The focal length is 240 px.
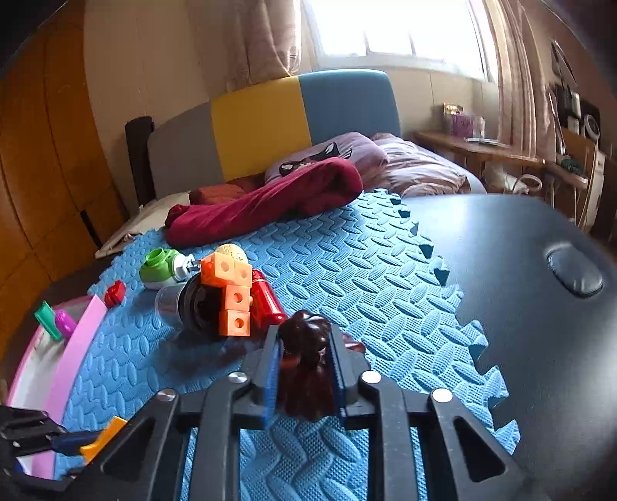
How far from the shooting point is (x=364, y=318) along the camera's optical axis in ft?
0.605

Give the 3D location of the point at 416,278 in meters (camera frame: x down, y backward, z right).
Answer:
(0.009, -0.208, 0.108)

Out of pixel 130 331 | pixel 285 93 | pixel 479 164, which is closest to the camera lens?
pixel 130 331

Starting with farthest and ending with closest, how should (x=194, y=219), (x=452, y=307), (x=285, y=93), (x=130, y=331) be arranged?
(x=285, y=93)
(x=194, y=219)
(x=130, y=331)
(x=452, y=307)

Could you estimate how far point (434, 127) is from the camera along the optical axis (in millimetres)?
993

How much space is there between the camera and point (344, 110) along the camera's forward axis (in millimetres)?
757

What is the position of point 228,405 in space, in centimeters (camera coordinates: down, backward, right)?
(4.3, -6.3, -2.3)

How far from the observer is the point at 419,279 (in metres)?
0.207

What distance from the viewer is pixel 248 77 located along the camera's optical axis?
2.610ft

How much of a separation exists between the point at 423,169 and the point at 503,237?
0.277 meters

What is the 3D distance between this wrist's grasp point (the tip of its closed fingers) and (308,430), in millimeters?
63

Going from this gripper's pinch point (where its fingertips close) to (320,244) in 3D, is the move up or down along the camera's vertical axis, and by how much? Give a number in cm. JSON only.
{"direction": "up", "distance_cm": 6.6}

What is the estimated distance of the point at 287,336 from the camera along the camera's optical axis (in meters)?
0.110

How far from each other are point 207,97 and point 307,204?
1094 mm

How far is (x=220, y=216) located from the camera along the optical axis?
13.29 inches

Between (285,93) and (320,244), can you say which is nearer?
(320,244)

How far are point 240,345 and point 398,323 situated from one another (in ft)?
0.422

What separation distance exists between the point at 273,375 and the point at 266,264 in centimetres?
19.3

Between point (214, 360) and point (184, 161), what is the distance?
98.7 centimetres

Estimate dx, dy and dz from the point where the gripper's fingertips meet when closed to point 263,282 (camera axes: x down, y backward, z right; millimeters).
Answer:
(-25, -75, -35)

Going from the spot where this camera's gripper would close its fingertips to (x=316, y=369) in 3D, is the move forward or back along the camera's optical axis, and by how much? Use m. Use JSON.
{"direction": "back", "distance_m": 0.018}

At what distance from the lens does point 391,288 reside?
0.670ft

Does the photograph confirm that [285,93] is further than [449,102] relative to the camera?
No

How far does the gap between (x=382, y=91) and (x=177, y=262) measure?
0.964 metres

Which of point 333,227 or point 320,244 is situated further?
point 333,227

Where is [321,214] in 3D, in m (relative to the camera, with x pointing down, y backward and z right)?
(-0.083, -0.350, 0.027)

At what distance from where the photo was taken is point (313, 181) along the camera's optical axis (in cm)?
30.3
